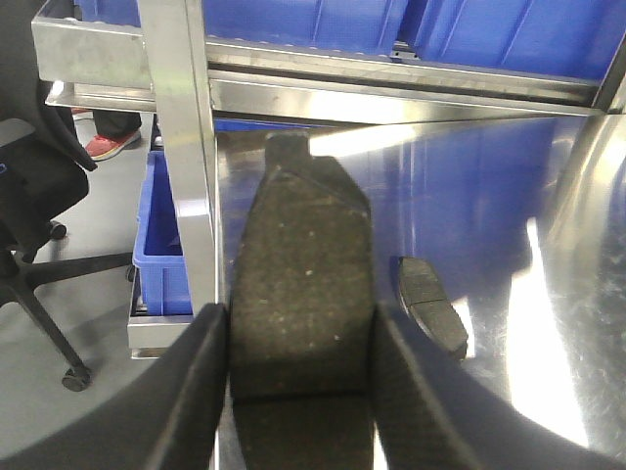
> whether the point at (516,403) is farther from the viewer than the point at (414,70)
No
> By what amount is the point at (434,77) deeper than the point at (138,441), in inches?
About 23.7 inches
> For this image, is the camera closer to the point at (366,246) or not, when compared with the point at (157,354)?
Yes
> So how far is the point at (138,441) from the point at (434,77), in inches?
About 26.4 inches
> From the camera's point of view, is the point at (71,23) more than 30 inches away?
No
> Measure the straight-line distance from the point at (71,23) to the point at (516,403). (Unit: inches)
About 22.6 inches
> Distance, the point at (366,246) to the point at (157,354), in inches?
About 36.5 inches
